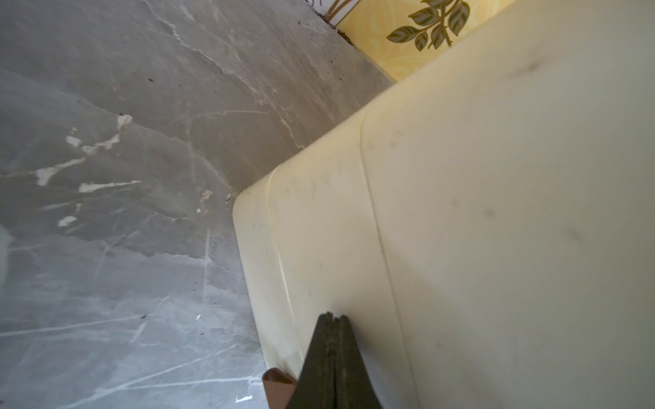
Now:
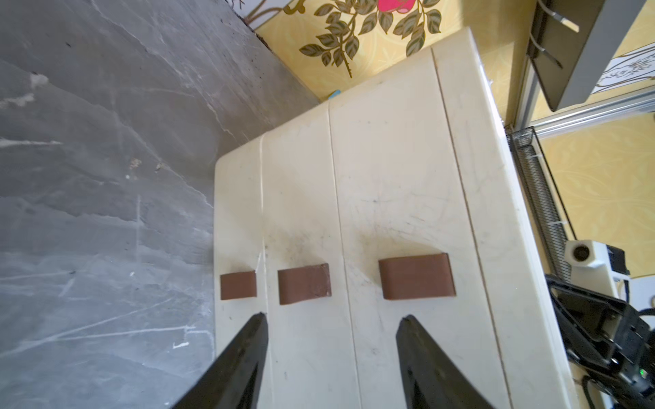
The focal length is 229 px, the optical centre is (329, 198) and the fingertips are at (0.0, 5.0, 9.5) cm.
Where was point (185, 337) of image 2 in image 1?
[249, 390]
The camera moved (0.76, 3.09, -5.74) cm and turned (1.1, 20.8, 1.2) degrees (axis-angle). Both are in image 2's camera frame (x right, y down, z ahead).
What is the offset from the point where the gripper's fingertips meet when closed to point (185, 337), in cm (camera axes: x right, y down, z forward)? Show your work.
Same point in image 1: (249, 390)
Lens distortion: small
Corrected for the turn = (249, 390) rotated by (-1.1, -20.8, -1.2) degrees = (139, 447)
Shift in y = 447 - 337 = 110 px
Pixels from centre = 447 - 198 = 249 px
Depth = (focal length × move down - pixels from centre × move ahead) / shift = (229 × 3.09 - 249 × (-5.74)) / 110 = (707.61 - (-1429.26)) / 110 = 2136.87 / 110 = 19.4 cm
Right of the camera ≈ -12.2 cm
Down from the camera ≈ 11.1 cm
Offset = (right, down, depth) - fingertips = (-12.2, 11.1, 19.4) - (0.0, 5.0, 9.5) = (-12.2, 6.1, 9.9) cm
Would the fingertips close on that exact spot? no
